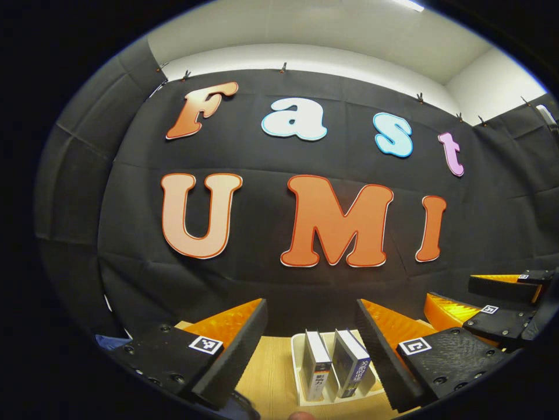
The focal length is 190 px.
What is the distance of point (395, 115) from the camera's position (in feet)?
1.95

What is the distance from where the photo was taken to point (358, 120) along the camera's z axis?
1.955 ft

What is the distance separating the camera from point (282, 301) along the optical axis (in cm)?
57.5

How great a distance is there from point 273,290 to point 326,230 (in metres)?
0.29

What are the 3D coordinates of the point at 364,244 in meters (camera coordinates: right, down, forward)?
(0.270, 0.125, 0.544)

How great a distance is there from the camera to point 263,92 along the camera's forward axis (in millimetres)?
633

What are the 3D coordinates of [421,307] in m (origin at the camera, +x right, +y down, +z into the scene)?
(0.597, 0.493, 0.529)

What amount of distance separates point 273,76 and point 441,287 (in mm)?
1336

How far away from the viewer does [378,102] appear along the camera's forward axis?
60.3 centimetres

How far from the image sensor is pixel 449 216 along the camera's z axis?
0.54m

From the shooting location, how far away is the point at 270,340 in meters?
0.58

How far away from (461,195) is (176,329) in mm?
999

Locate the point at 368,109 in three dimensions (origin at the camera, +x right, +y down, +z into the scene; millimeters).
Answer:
(346, -477, 601)

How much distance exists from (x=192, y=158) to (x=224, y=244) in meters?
0.37

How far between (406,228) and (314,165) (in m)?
0.42

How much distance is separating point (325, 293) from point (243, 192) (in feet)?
1.53

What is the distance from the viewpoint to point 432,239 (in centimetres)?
54.3

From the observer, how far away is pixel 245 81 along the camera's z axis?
2.130ft
